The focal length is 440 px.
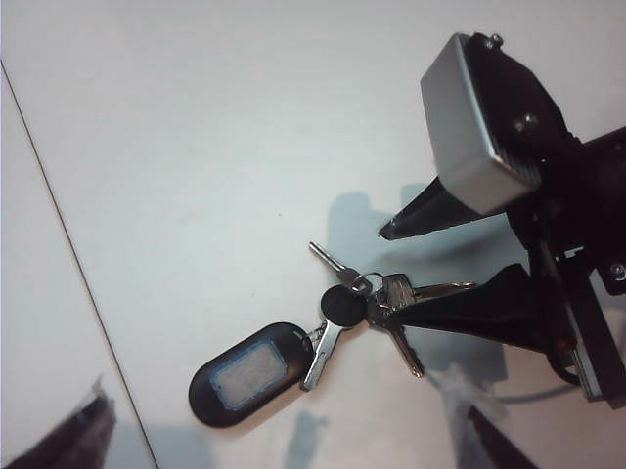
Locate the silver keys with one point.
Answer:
(386,304)

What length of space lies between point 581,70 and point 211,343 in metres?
0.399

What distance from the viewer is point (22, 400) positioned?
228 mm

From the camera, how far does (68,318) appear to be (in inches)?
9.85

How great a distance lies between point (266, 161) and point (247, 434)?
0.178 metres

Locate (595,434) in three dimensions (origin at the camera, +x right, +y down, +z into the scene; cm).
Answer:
(15.6, 11.3, 25.3)

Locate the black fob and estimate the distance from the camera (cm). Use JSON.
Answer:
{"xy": [250, 374], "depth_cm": 23.2}

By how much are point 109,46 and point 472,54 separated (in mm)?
309

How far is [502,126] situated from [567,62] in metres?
0.343

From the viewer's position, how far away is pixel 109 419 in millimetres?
228

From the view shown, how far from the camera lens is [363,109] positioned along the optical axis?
0.352 m

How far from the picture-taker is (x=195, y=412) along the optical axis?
0.728 ft

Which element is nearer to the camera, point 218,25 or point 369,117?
point 369,117

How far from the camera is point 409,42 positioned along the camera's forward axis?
39.7cm

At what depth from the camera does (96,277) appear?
263 mm

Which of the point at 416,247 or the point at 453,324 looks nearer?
the point at 453,324

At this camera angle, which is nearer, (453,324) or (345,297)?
(453,324)

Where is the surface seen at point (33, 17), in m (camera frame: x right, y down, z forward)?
(-0.232, -0.177, 0.358)

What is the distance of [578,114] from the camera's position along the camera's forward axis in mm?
379
